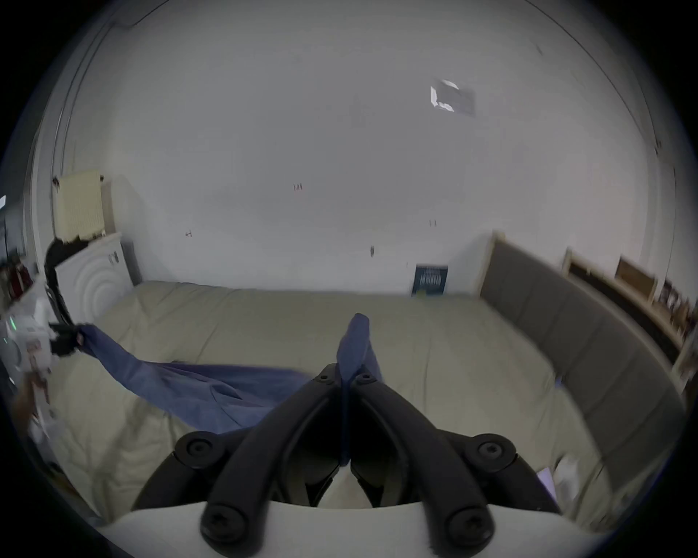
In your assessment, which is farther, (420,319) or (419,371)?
(420,319)

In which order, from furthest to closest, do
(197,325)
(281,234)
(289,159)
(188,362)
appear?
(281,234) → (289,159) → (197,325) → (188,362)

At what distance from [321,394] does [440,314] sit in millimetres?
785

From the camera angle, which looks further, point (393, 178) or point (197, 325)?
point (393, 178)

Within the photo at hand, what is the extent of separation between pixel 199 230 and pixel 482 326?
133.8 centimetres

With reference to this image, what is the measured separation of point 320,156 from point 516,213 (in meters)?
0.97

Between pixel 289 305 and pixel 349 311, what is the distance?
241 mm

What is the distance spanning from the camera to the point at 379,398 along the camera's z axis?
73 millimetres

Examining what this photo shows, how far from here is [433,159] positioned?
0.73 m

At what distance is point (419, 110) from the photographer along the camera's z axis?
64.0cm

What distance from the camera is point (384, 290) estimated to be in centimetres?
99.5

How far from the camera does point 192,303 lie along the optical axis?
0.75 meters

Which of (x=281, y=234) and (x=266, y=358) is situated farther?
(x=281, y=234)

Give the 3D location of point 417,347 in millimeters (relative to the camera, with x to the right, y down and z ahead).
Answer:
(212, 211, 598)

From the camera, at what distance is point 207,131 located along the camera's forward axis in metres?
0.64

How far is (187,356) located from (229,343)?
15.1cm

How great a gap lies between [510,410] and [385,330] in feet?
1.52

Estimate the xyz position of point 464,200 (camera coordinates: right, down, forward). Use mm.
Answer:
(516, -351, 787)

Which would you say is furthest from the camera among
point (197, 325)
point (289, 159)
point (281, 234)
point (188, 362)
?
point (281, 234)

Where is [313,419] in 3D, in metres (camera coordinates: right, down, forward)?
(-0.013, 0.051, 0.064)

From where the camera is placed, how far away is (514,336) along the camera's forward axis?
0.58 metres

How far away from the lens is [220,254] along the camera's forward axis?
35.51 inches

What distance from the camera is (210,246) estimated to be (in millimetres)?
880
